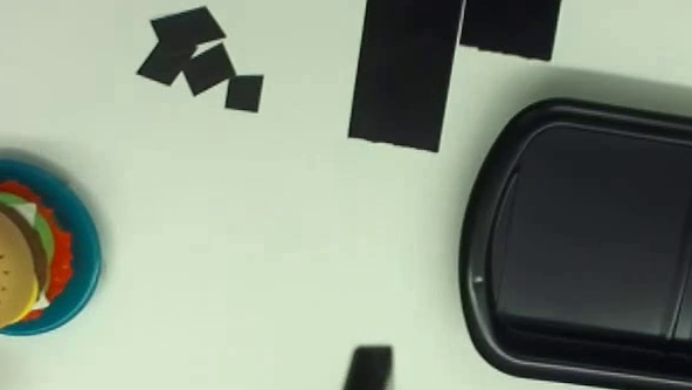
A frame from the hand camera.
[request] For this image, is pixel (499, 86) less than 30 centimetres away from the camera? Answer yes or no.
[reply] No
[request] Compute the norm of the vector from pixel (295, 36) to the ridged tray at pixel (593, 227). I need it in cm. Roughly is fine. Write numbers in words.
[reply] Nineteen centimetres
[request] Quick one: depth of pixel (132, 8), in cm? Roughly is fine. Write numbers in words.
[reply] Forty-seven centimetres
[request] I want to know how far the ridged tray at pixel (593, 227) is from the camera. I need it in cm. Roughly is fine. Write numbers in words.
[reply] Forty-seven centimetres
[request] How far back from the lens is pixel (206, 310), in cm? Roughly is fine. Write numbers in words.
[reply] Fifty centimetres
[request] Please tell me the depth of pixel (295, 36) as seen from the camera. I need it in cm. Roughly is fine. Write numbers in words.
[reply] Forty-seven centimetres
